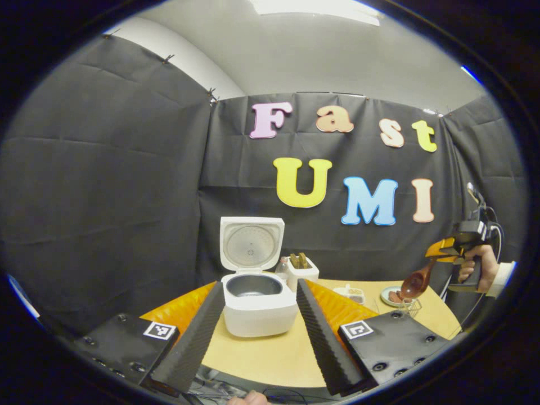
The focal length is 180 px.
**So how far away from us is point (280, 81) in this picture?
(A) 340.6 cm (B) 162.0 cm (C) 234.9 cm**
(C)

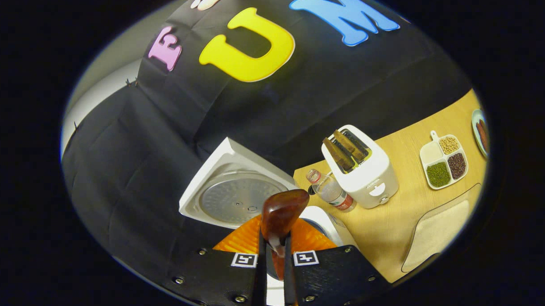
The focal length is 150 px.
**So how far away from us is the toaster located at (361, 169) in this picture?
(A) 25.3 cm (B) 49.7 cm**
(A)

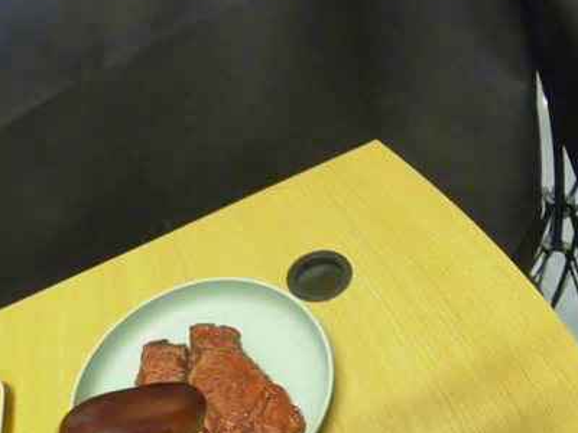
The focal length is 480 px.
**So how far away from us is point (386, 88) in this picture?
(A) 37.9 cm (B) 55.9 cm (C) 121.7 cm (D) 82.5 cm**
(B)

